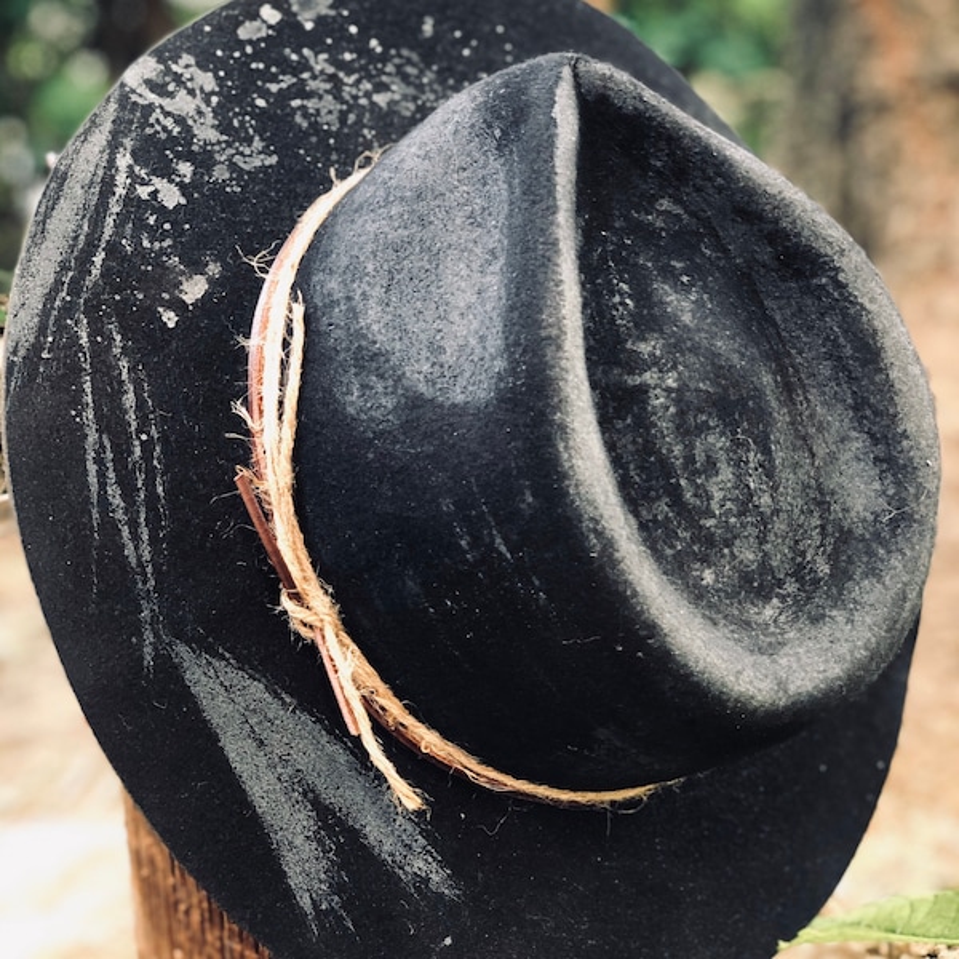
1. Is the hat crown small enough across to fit a 4 inches opening?
(a) Yes
(b) No
b
2. How far is the twine hat band at (299,565) from the hat crown at (604,432)?
(a) 11.8 inches
(b) 22.6 inches
(c) 3.2 inches
(d) 6.2 inches
c
